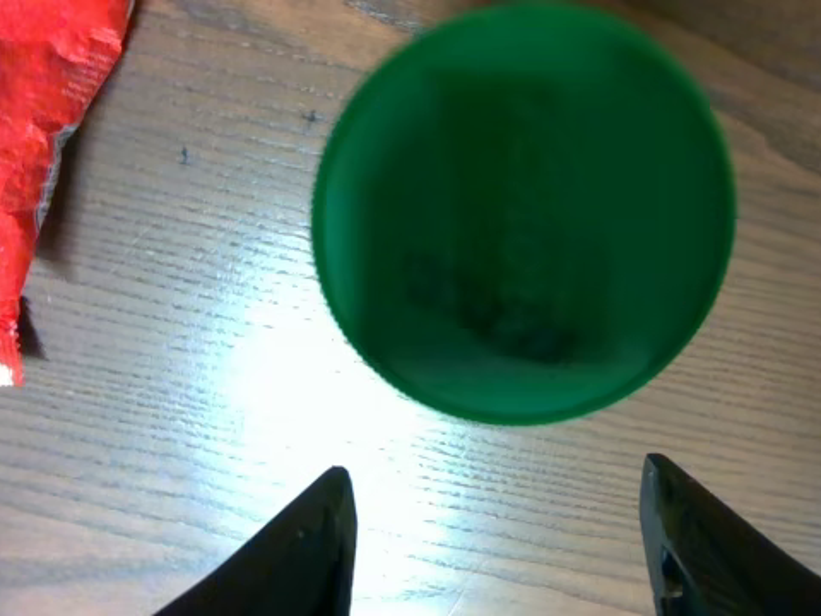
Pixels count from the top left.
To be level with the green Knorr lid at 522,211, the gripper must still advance 0.7 centimeters.
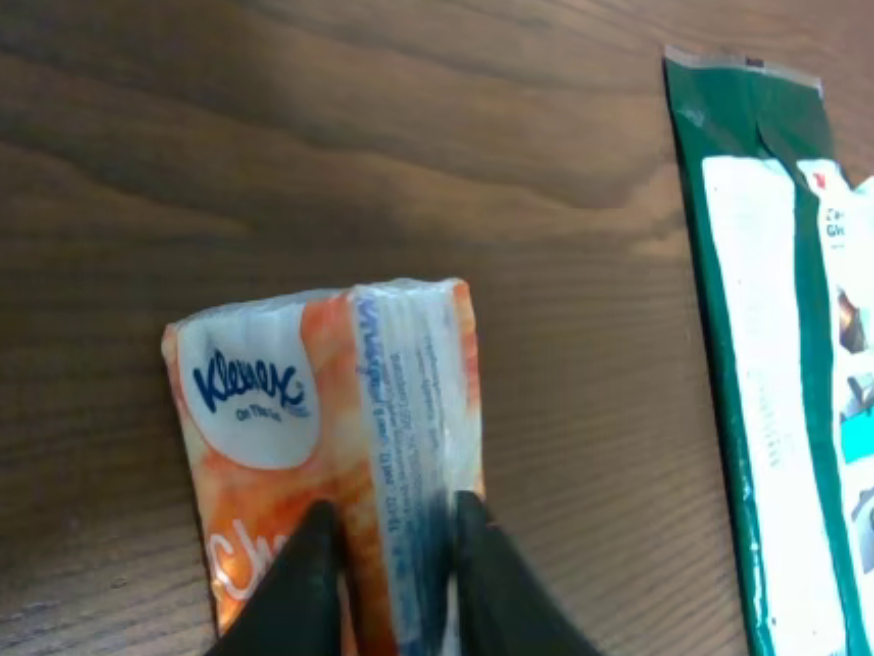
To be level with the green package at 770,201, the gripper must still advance 18.7 centimeters.
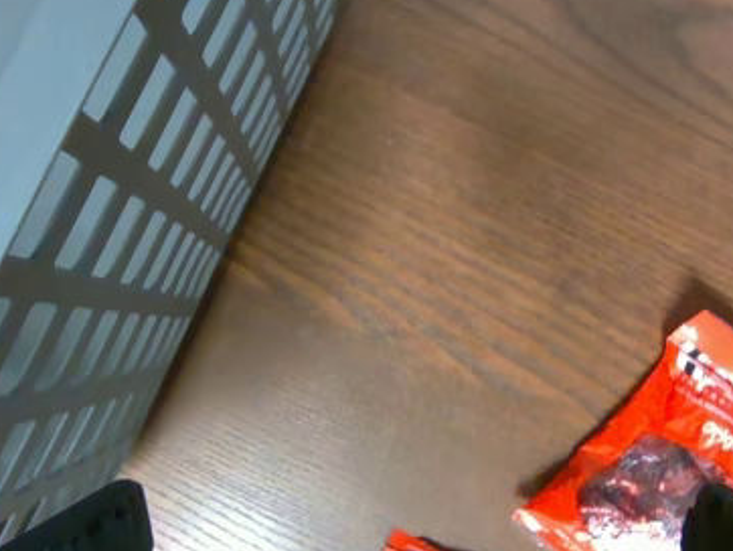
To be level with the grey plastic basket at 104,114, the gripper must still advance 8.8 centimeters.
